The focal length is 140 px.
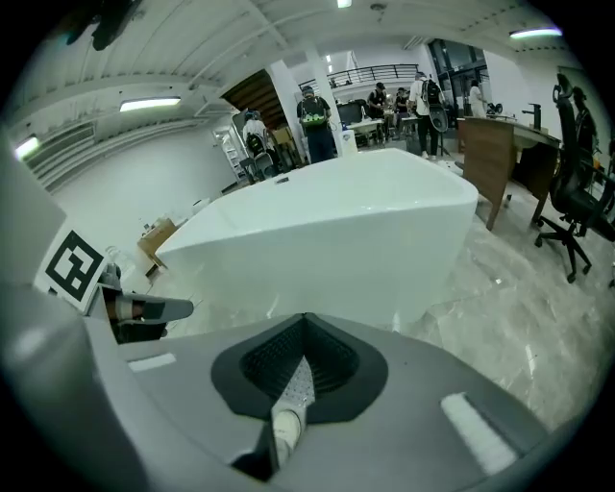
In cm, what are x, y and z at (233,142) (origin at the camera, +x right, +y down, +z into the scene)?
(-248.6, -350.7, 419.3)

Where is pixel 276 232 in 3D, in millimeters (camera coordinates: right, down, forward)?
(-69, -27, 341)

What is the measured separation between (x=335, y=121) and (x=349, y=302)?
10.200ft

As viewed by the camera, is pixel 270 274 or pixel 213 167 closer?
pixel 270 274

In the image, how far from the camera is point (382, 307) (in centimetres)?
45.6

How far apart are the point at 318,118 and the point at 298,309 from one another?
2.343 meters

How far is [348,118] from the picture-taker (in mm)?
2378

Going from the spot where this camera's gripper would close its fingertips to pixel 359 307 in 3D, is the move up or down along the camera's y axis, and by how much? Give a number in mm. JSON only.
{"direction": "down", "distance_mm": 174}

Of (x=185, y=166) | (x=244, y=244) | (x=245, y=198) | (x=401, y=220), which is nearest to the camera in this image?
(x=401, y=220)

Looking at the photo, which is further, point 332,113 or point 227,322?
point 332,113

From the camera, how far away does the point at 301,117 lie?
5.708 feet

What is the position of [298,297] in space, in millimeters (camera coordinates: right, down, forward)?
(-26, 198, 514)

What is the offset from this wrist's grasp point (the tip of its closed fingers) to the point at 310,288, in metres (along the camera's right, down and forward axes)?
(0.025, 0.095, 0.355)

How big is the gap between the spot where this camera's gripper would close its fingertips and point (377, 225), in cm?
24.1

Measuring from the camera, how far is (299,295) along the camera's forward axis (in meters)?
0.505

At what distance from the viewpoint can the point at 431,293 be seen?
0.366 metres

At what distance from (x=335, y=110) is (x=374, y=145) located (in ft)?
3.545

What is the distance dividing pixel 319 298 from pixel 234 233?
0.346m

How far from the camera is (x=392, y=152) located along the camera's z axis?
0.627 meters

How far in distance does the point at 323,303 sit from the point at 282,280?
175mm

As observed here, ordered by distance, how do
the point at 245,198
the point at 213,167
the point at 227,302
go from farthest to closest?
the point at 213,167, the point at 245,198, the point at 227,302

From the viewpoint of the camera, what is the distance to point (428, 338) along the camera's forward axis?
41.9 cm

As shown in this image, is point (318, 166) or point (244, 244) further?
point (318, 166)

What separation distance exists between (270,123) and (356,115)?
261.5 cm

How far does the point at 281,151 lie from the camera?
8.881 feet

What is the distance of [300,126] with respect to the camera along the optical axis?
281.4 centimetres

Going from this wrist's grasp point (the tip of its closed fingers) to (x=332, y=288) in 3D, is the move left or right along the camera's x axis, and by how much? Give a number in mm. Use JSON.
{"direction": "right", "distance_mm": 90}
